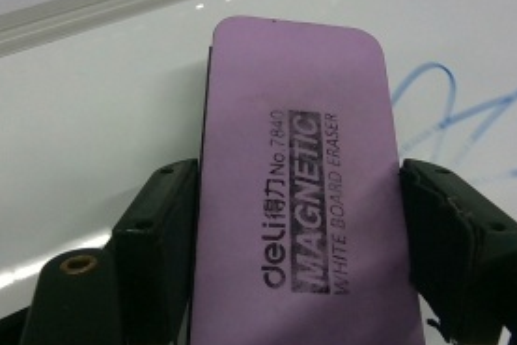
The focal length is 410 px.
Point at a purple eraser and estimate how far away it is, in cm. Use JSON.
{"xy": [307, 332], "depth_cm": 7.7}
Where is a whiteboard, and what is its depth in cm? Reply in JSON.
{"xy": [17, 146], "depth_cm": 12.9}
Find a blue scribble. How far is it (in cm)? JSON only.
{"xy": [484, 112], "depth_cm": 14.8}
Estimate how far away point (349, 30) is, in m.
0.108
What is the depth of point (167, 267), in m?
0.070
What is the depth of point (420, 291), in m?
0.081
